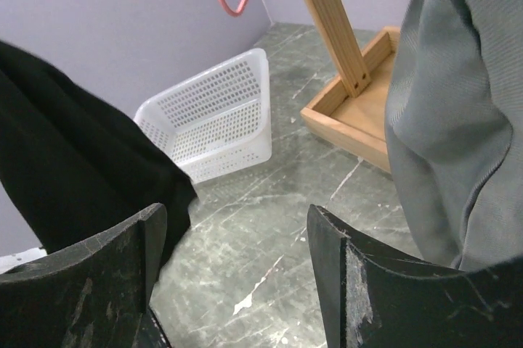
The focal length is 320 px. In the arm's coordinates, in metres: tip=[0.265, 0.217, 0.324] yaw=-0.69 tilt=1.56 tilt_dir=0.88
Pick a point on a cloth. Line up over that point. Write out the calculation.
Cloth: pixel (83, 170)
Going straight down, the gripper lands at: (368, 342)
Error right in the picture ≈ -0.153 m
Error up in the picture ≈ 0.089 m
Picture right, in the arm's axes = (cos(yaw), sin(yaw)) = (cos(-0.69), sin(-0.69)) = (0.771, -0.637)
Picture up, in the arm's axes = (-sin(yaw), cos(yaw)) = (0.637, 0.771)
Move = error right × picture right + error up × picture up = -0.153 × (0.771, -0.637) + 0.089 × (0.637, 0.771) = (-0.061, 0.166) m
Goal = tip + move = (0.265, 0.217) + (-0.061, 0.166) = (0.204, 0.383) m
Distance to move = √((-0.061)² + 0.166²) = 0.177 m
Lined up before the move (within 0.02 m)? 0.177 ≥ 0.02, so no
